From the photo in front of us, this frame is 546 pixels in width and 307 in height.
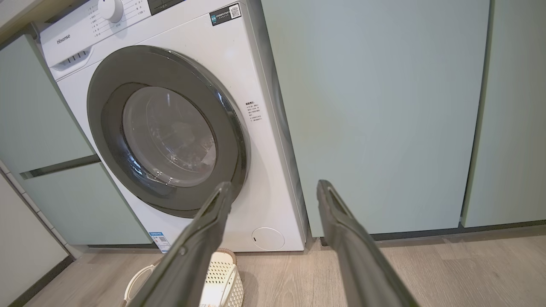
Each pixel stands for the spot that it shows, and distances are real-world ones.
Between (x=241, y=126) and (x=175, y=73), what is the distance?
0.199m

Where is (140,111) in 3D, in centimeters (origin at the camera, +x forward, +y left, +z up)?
(58.1, 37.4, 12.1)

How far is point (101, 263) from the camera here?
96.2 cm

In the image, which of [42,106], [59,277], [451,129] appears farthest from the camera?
[59,277]

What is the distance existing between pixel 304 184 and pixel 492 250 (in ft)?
1.877

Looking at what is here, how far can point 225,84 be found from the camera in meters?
0.487

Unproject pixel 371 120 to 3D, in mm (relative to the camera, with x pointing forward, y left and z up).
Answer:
(477, -229, 76)

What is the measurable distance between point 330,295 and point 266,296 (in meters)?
0.184

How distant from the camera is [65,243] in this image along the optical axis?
1.024 metres

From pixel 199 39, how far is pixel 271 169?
1.168 feet

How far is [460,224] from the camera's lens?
56.3 centimetres

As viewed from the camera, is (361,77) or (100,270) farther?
(100,270)

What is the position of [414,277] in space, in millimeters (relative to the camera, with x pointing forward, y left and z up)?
(554, -389, -339)

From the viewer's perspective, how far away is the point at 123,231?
0.841 m

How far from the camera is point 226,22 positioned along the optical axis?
0.435m

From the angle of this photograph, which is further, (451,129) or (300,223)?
(300,223)

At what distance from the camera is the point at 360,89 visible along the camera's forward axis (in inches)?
17.80

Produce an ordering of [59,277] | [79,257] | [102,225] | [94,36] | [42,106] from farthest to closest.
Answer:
1. [79,257]
2. [59,277]
3. [102,225]
4. [42,106]
5. [94,36]

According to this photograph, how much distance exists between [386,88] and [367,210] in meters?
0.335

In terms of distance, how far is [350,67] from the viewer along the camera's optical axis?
43.7cm

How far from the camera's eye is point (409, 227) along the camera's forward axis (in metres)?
0.587

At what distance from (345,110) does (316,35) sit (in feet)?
0.561

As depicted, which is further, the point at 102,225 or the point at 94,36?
the point at 102,225
